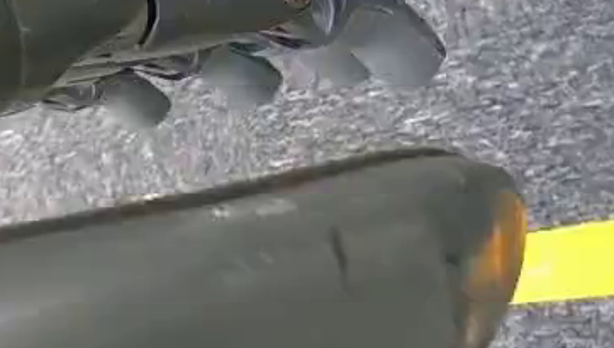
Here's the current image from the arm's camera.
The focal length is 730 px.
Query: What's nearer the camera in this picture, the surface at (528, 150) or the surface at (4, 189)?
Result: The surface at (528, 150)
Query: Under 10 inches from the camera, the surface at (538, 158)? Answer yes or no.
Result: No
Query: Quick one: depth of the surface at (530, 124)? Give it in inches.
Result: 23.9 inches
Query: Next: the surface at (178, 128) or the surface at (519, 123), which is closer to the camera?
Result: The surface at (519, 123)
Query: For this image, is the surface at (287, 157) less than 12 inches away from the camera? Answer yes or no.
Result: No
